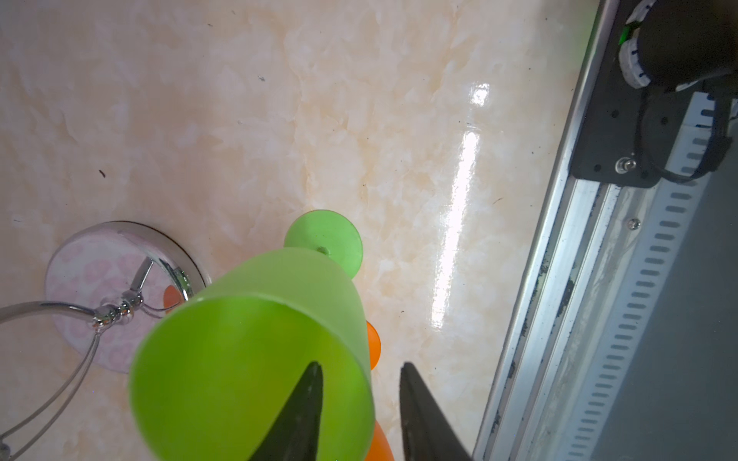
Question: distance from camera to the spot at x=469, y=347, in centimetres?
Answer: Approximately 27.0 centimetres.

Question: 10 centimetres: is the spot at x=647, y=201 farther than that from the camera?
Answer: Yes.

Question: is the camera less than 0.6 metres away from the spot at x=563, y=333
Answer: Yes.

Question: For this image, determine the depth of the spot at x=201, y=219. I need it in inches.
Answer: It's 9.6 inches away.

